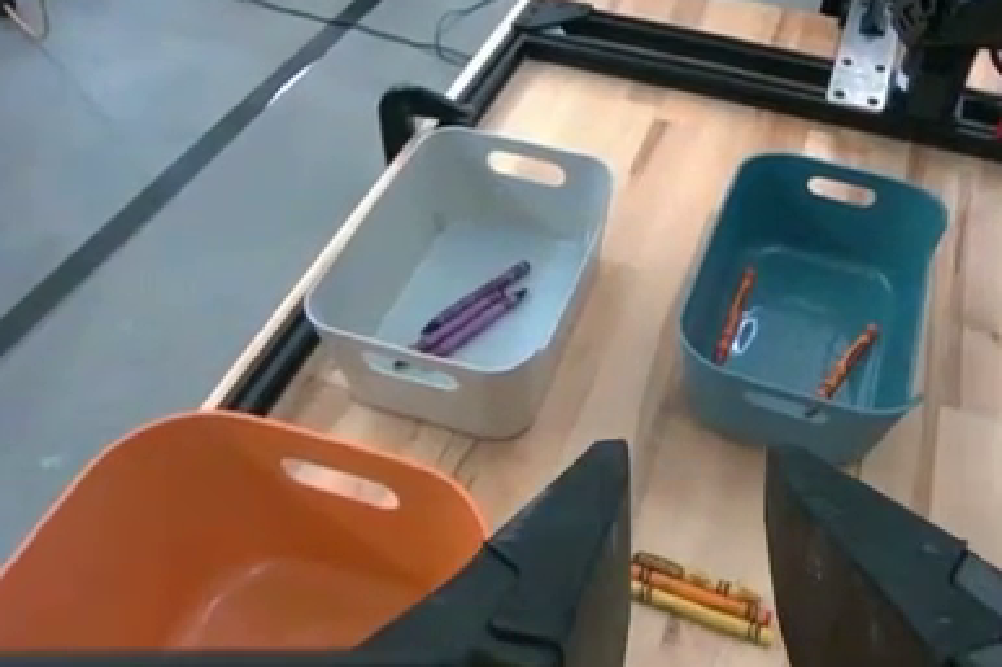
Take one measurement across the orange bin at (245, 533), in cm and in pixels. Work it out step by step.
Real size ≈ 18.5 cm
Edge pixels: (30, 535), (485, 529)
Apparent size = √((485 − 30)² + (535 − 529)²) = 455 px
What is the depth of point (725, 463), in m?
0.515
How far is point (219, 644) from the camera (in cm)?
42.5
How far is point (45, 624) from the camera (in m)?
0.349
